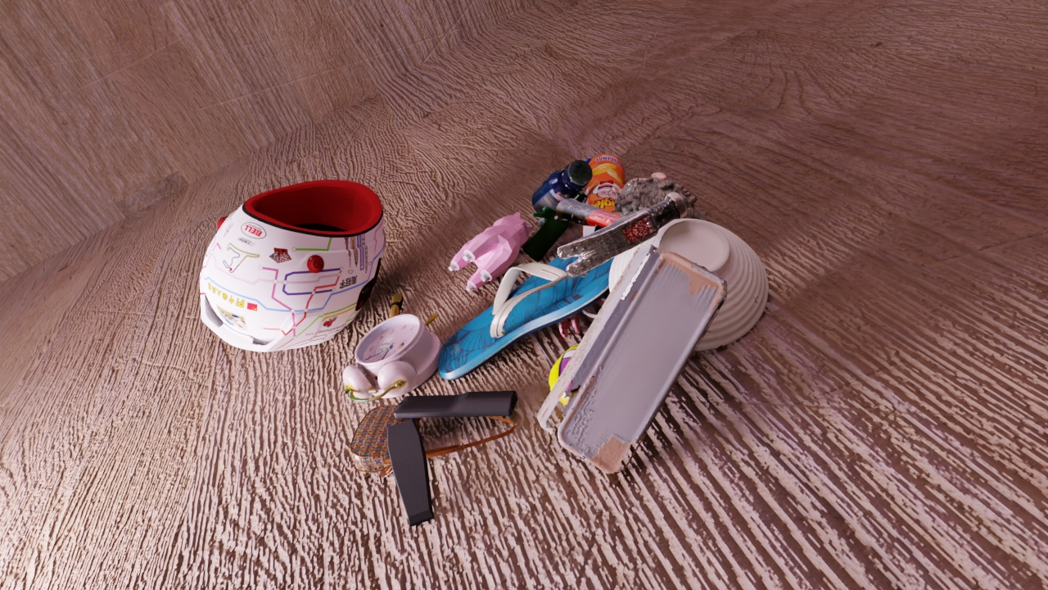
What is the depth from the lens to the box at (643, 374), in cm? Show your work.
Edges: (689, 261), (572, 452)
Real size parallel to the image plane ≈ 22.4 cm
Size in the image = √((689 − 572)² + (452 − 261)²) = 224 px
Focal length ≈ 750 px
Depth = focal length × real size ÷ size in the image = 750 × 22.4 ÷ 224 = 75.0 cm
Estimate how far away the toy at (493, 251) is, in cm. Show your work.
Edges: (451, 271), (523, 218)
Real size parallel to the image plane ≈ 13.4 cm
Size in the image = √((523 − 451)² + (271 − 218)²) = 89 px
Depth = focal length × real size ÷ size in the image = 750 × 13.4 ÷ 89 = 112.9 cm
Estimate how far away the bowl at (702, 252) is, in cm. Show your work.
Edges: (625, 251), (748, 332)
Real size parallel to the image plane ≈ 16.1 cm
Size in the image = √((748 − 625)² + (332 − 251)²) = 147 px
Depth = focal length × real size ÷ size in the image = 750 × 16.1 ÷ 147 = 82.1 cm
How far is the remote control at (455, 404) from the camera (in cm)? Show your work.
Edges: (397, 406), (516, 403)
Real size parallel to the image plane ≈ 13.9 cm
Size in the image = √((516 − 397)² + (406 − 403)²) = 119 px
Depth = focal length × real size ÷ size in the image = 750 × 13.9 ÷ 119 = 87.6 cm
